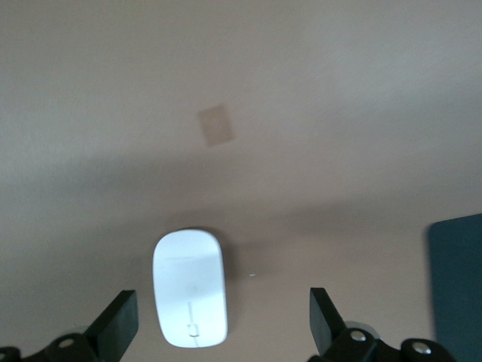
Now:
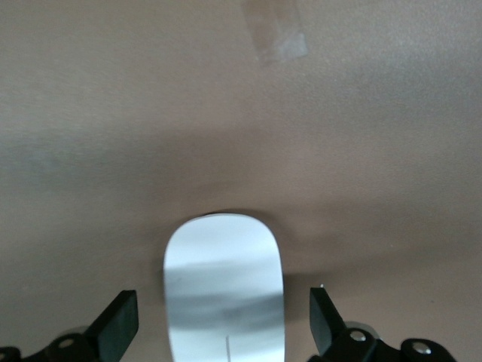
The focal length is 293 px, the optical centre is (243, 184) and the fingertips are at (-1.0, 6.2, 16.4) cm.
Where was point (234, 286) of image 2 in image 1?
[195, 271]
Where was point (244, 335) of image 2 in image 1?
[200, 300]
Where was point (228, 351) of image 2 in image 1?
[190, 310]
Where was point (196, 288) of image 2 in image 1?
[173, 273]
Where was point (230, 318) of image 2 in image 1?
[192, 291]
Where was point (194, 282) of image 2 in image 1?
[172, 269]
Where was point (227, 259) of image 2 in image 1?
[192, 255]
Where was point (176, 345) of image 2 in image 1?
[160, 310]
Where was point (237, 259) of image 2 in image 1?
[198, 256]
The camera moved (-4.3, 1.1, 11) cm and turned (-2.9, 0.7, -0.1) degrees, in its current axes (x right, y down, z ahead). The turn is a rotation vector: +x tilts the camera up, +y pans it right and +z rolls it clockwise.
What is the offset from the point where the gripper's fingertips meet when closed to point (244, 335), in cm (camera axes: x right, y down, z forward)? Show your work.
In image 1: (200, 300)
Lens distortion: small
With the camera's turn undone = (200, 300) rotated by (2.9, -0.7, 0.1) degrees = (197, 283)
Disparity in y = 283 − 335 = -52 px
Pixels from centre = 283 − 184 = 99 px
Depth = (focal length × move down − pixels from centre × move ahead) / disparity = (293 × 1.1 − 99 × 11) / (-52) = (322.3 − 1089) / (-52) = -766.7 / (-52) = 14.7 cm
Right of the camera = (x − centre x) × depth / focal length = (244 − 243) × 14.7 / 293 = 0.1 cm
Down from the camera = (y − centre y) × depth / focal length = (335 − 184) × 14.7 / 293 = 7.6 cm
Offset = (right, down, depth) − fingertips = (0.1, 7.6, 14.7) − (-1.0, 6.2, 16.4) = (1.1, 1.4, -1.7) cm
If I closed now, would that point be between the fingertips? maybe
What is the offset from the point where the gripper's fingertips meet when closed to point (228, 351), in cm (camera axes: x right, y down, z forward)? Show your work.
In image 1: (190, 310)
Lens distortion: small
With the camera's turn undone = (190, 310) rotated by (2.9, -0.7, 0.1) degrees = (187, 293)
Disparity in y = 293 − 351 = -58 px
Pixels from centre = 293 − 184 = 109 px
Depth = (focal length × move down − pixels from centre × move ahead) / disparity = (293 × 1.1 − 109 × 11) / (-58) = (322.3 − 1199) / (-58) = -876.7 / (-58) = 15.1 cm
Right of the camera = (x − centre x) × depth / focal length = (228 − 243) × 15.1 / 293 = -0.8 cm
Down from the camera = (y − centre y) × depth / focal length = (351 − 184) × 15.1 / 293 = 8.6 cm
Offset = (right, down, depth) − fingertips = (-0.8, 8.6, 15.1) − (-1.0, 6.2, 16.4) = (0.2, 2.4, -1.3) cm
If I closed now, would that point be between the fingertips? no
